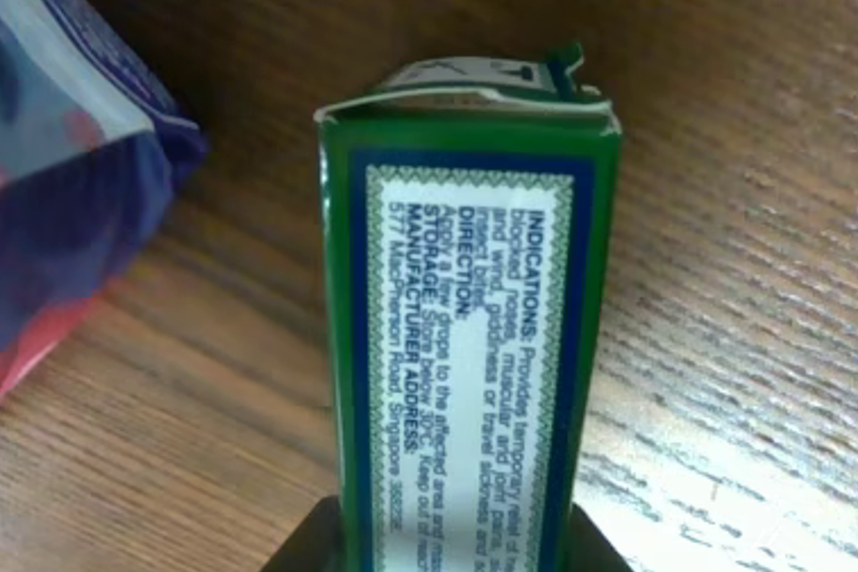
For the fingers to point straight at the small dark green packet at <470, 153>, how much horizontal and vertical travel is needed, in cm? right 0.2 centimeters, up 5.5 centimeters
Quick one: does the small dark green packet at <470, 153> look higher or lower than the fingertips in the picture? higher
